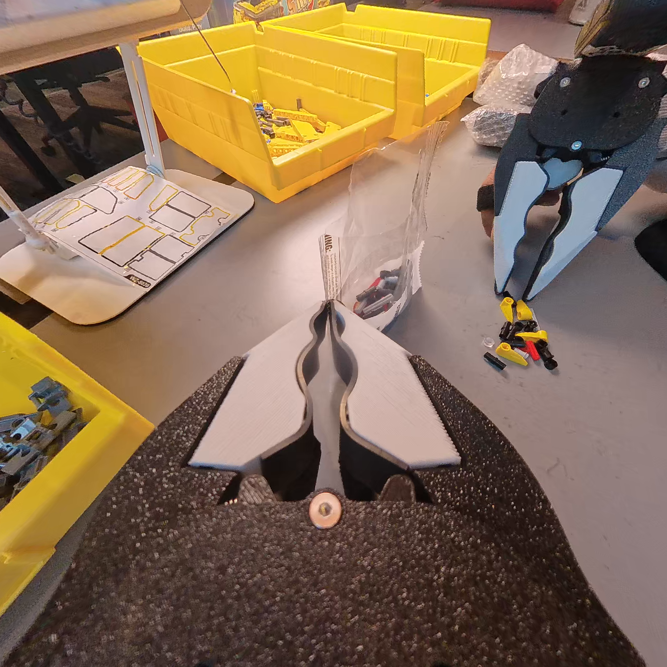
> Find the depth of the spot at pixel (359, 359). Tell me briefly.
Depth: 9.6 cm.
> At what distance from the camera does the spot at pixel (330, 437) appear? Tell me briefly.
Depth: 18.2 cm.
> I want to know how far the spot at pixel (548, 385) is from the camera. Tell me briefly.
Roughly 20.1 cm from the viewpoint.
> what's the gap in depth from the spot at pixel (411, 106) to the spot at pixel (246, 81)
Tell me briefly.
Around 8.6 cm, I think.
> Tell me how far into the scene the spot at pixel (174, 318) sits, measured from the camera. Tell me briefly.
Depth: 23.8 cm.
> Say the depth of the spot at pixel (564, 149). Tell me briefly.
About 20.5 cm from the camera.
